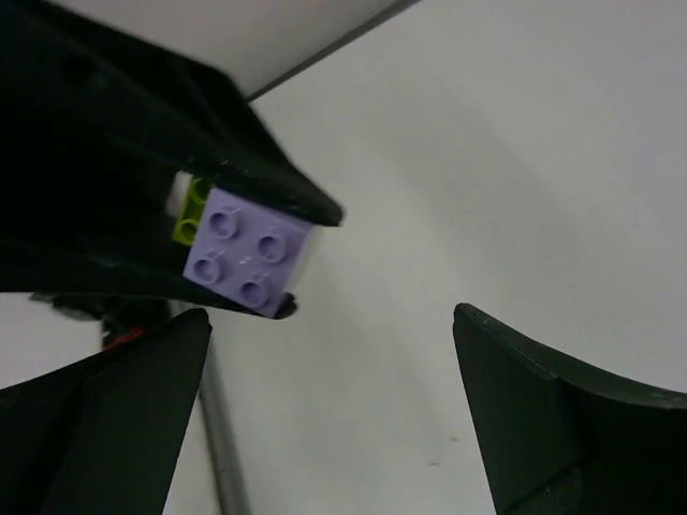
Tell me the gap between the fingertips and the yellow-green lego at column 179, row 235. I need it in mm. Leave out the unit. 61
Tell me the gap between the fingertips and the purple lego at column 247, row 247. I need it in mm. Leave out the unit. 40
